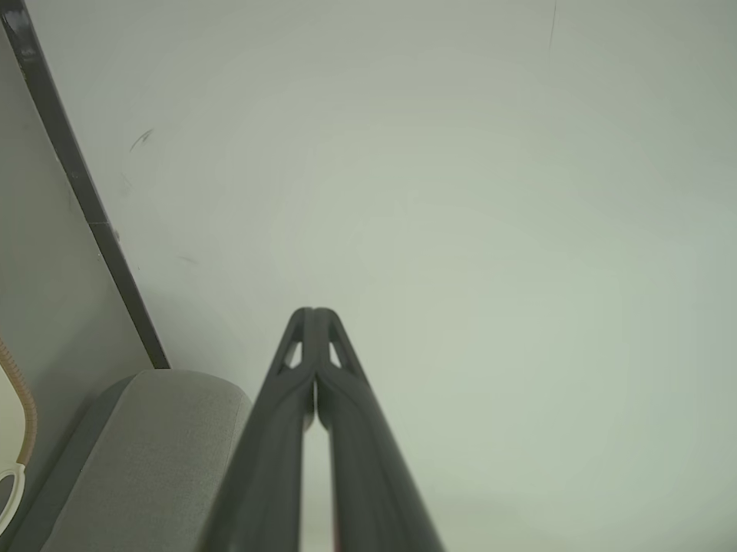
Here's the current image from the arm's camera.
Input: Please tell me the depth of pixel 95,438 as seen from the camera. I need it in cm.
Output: 59.3 cm
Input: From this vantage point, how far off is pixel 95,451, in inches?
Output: 22.5 in
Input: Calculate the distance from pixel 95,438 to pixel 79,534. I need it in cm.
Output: 17.1 cm
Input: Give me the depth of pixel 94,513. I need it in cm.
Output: 49.2 cm
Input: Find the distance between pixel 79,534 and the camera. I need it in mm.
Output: 464 mm
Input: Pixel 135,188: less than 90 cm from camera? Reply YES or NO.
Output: YES
